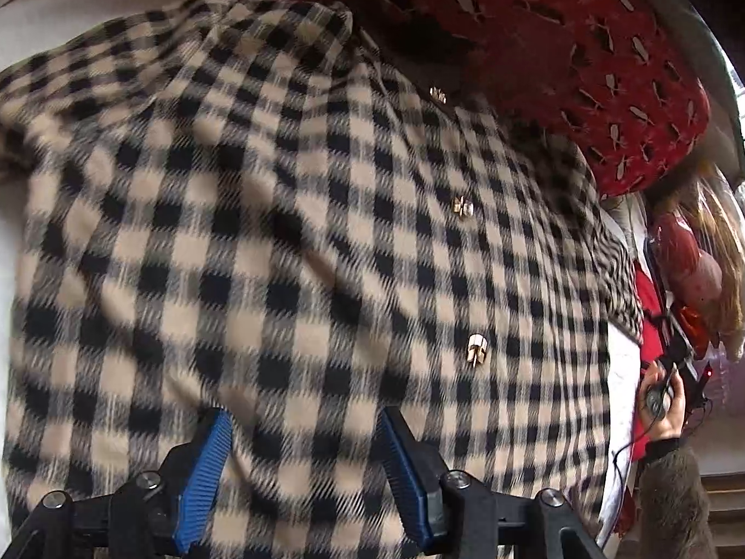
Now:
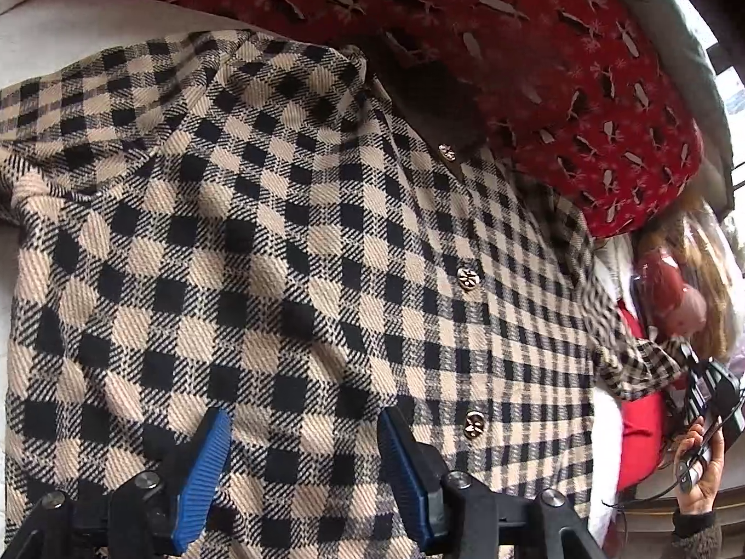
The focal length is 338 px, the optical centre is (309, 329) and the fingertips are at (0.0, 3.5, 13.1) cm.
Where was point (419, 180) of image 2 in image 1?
[408, 119]
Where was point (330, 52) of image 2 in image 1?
[316, 7]
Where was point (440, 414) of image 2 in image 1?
[437, 335]
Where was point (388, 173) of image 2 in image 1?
[376, 108]
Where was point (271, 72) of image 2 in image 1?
[260, 27]
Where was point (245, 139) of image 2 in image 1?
[238, 84]
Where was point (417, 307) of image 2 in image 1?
[409, 232]
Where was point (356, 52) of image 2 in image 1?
[342, 6]
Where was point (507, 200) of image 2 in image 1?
[505, 138]
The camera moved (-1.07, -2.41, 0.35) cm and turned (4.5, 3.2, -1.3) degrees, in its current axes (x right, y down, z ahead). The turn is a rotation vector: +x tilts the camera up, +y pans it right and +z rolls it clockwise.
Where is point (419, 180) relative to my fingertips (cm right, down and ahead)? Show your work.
Same point in image 1: (408, 119)
Lens distortion: too large to triangulate
Depth ~ 17.6 cm
Right of the camera ~ 6.4 cm
Down from the camera ~ -8.7 cm
From the fingertips = (right, down, depth) - fingertips = (6.4, -8.7, 17.6) - (0.0, 3.5, 13.1) = (6.4, -12.2, 4.5) cm
Between the fingers? no
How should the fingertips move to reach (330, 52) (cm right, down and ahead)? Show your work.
Same point in image 1: (316, 7)
Lens distortion: noticeable, but triangulation still works here
Without the rotation = (316, 7) rotated by (-4.5, -3.2, 1.3) degrees = (304, 54)
Disparity in x = 304 - 330 = -26 px
Pixels from centre = 304 - 309 = -5 px
Depth = (focal length * move right - pixels from centre * move ahead) / disparity = (338 * (-1.07) - (-5) * 0.35) / (-26) = (-361.66 - (-1.75)) / (-26) = -359.91 / (-26) = 13.8 cm
Right of the camera ~ 1.2 cm
Down from the camera ~ -15.1 cm
From the fingertips = (right, down, depth) - fingertips = (1.2, -15.1, 13.8) - (0.0, 3.5, 13.1) = (1.2, -18.6, 0.7) cm
Between the fingers? no
